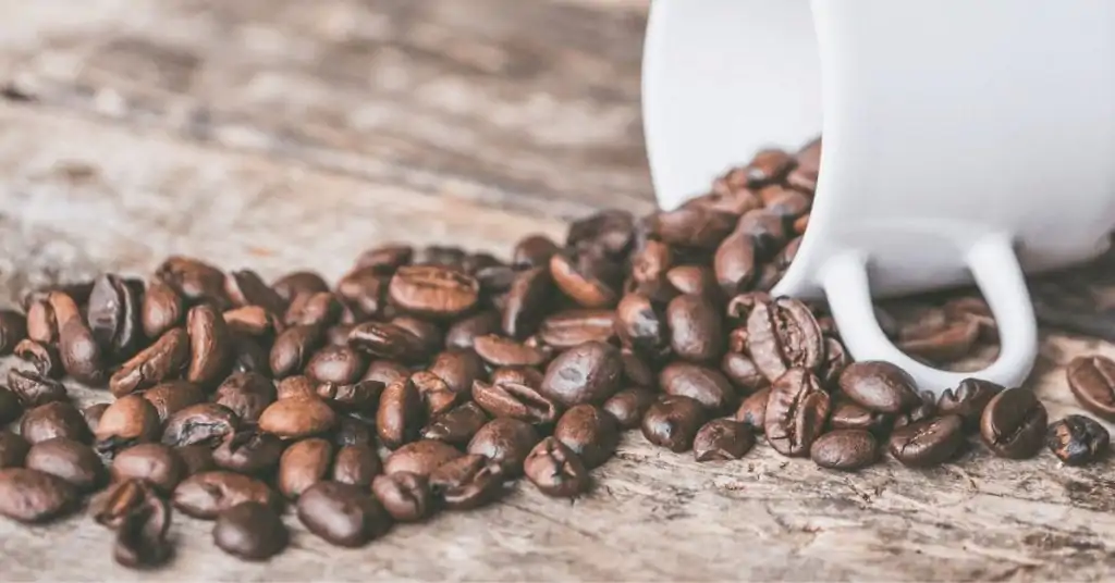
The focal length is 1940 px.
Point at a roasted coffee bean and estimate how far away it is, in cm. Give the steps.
Position in the image: (221, 494)
Opposite edges: (173, 497), (274, 492)
Apparent size = sqrt((274 - 173)**2 + (497 - 492)**2) = 101 px
Actual size ~ 1.2 cm
Depth = focal length * actual size / apparent size = 1940 * 1.2 / 101 = 23.0 cm
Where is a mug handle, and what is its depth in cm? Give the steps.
Position in the image: (990, 283)
Opposite edges: (830, 308), (1034, 321)
Apparent size = sqrt((1034 - 830)**2 + (321 - 308)**2) = 204 px
Actual size ~ 2.6 cm
Depth = focal length * actual size / apparent size = 1940 * 2.6 / 204 = 24.7 cm
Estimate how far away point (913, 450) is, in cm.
22.8
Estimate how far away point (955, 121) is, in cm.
23.2
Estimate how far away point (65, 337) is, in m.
0.245
